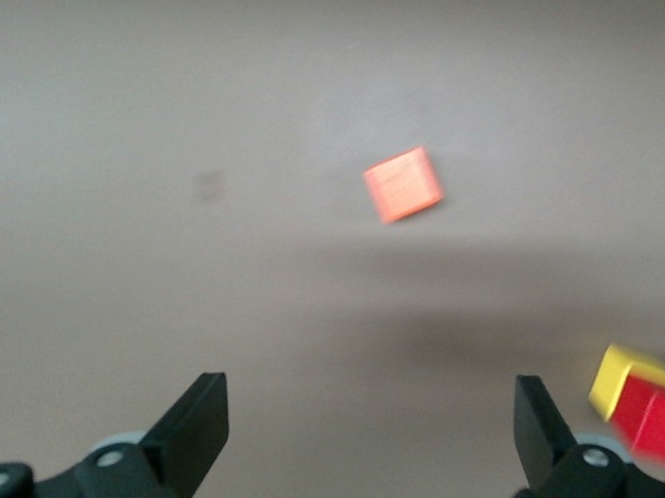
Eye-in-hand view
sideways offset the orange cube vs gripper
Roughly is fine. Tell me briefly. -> Roughly 0.01 meters to the right.
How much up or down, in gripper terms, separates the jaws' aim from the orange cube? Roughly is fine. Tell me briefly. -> 0.06 meters up.
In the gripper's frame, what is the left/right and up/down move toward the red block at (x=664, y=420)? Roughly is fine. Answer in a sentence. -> The in-plane displacement from the gripper axis to the red block at (x=664, y=420) amounts to 0.21 meters to the right and 0.12 meters down.
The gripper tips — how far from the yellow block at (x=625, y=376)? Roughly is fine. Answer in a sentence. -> The gap is 0.34 meters.
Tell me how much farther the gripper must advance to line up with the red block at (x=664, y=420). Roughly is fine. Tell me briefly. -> 0.20 meters in the pointing direction.
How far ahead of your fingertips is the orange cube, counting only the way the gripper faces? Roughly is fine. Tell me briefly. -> Approx. 0.26 meters.
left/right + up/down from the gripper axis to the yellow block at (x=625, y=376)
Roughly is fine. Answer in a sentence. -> Move the gripper 0.20 meters to the right and 0.11 meters down.
